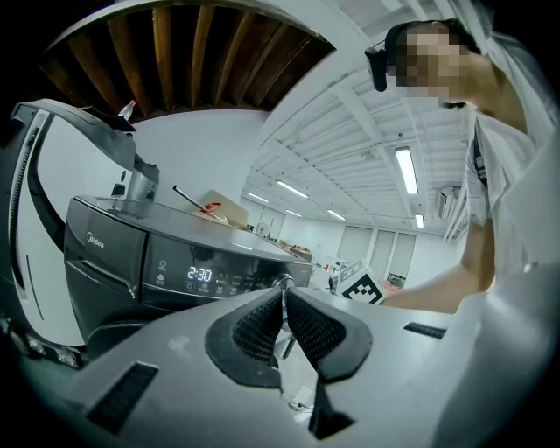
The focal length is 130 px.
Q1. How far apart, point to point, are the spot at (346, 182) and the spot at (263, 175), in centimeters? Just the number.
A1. 244.1

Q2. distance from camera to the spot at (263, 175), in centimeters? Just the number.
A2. 398.6

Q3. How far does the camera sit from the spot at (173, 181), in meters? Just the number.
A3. 1.153

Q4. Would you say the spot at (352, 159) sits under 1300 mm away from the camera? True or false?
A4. false

